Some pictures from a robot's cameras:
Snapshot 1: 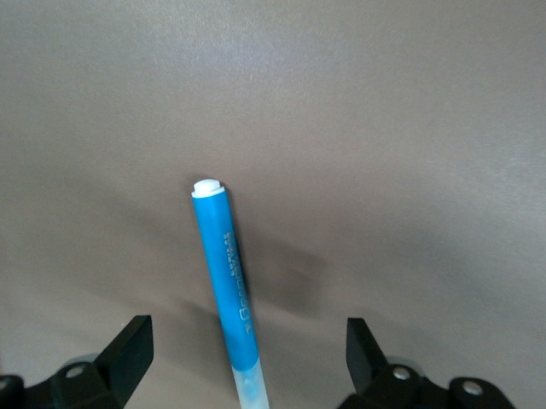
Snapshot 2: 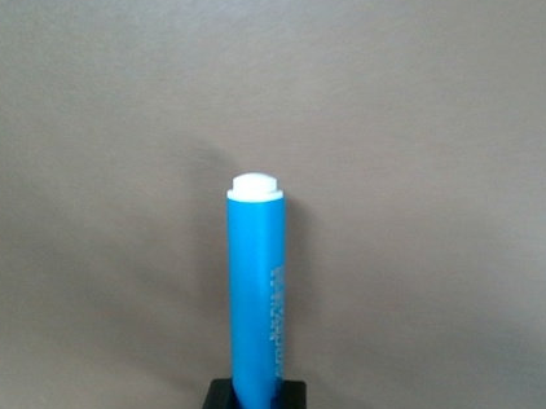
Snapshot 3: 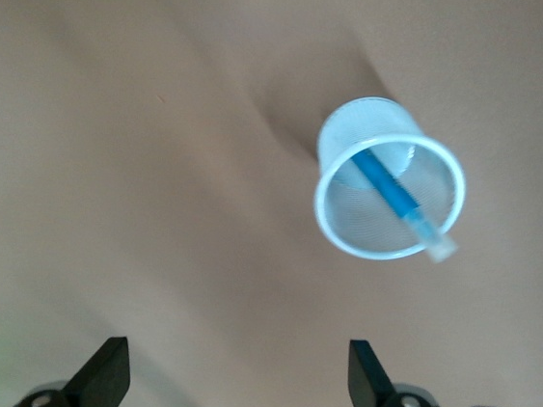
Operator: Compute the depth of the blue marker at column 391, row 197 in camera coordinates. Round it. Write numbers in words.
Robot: Twenty-five centimetres
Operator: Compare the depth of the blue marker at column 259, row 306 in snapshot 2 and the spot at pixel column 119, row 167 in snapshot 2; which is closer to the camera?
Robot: The blue marker at column 259, row 306 in snapshot 2
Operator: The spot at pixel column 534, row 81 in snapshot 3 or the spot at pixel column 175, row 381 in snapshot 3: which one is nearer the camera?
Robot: The spot at pixel column 534, row 81 in snapshot 3
